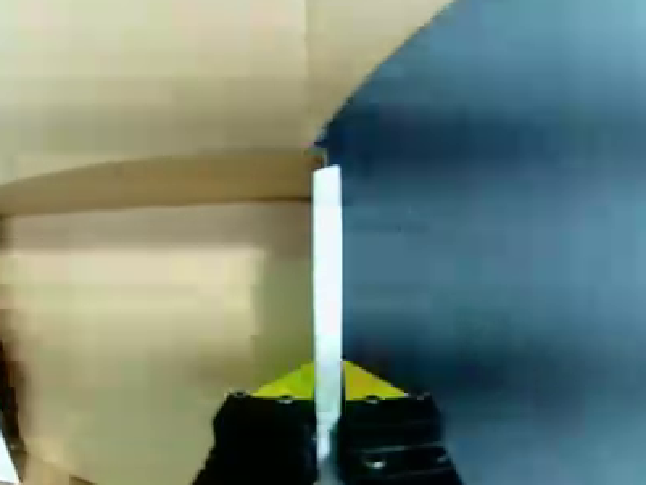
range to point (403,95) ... 11.2 centimetres
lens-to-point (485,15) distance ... 11.3 centimetres
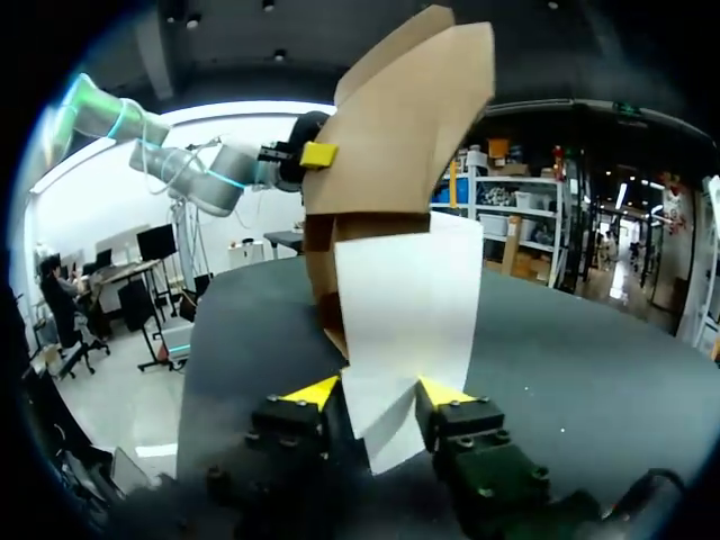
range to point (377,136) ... 12.6 centimetres
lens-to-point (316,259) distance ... 31.8 centimetres
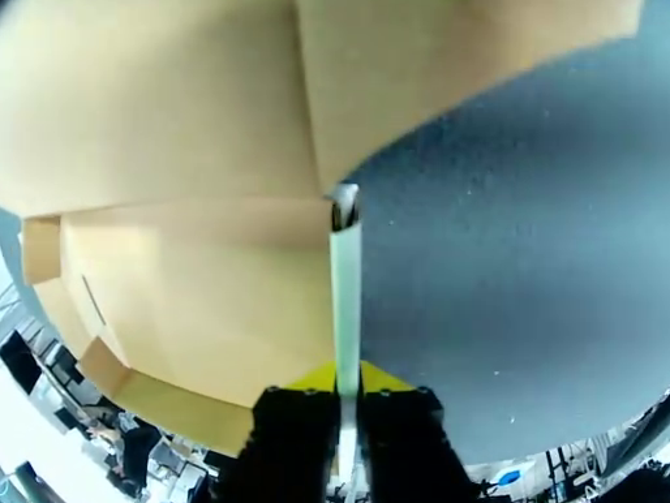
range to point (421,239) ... 9.1 centimetres
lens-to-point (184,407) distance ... 14.5 centimetres
